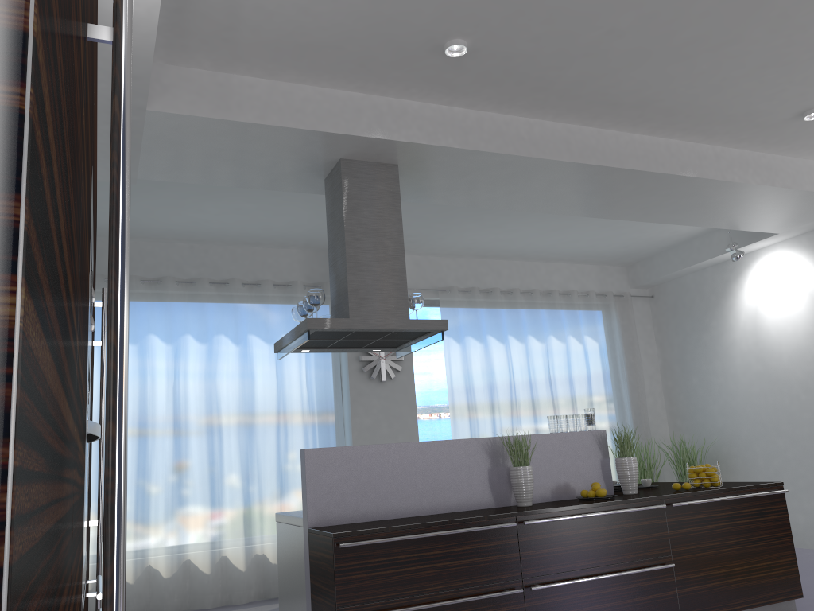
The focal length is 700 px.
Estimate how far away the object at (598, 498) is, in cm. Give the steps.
Edges: (577, 499), (615, 496)
Physical span ≈ 25.0 cm
Span in the image = √((615 - 577)² + (499 - 496)²) = 38 px
Distance = focal length × physical span / span in the image = 700 × 25.0 / 38 = 460.5 cm
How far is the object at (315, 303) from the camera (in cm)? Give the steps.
Edges: (322, 288), (312, 316)
Physical span ≈ 19.4 cm
Span in the image = √((322 - 312)² + (316 - 288)²) = 30 px
Distance = focal length × physical span / span in the image = 700 × 19.4 / 30 = 452.7 cm
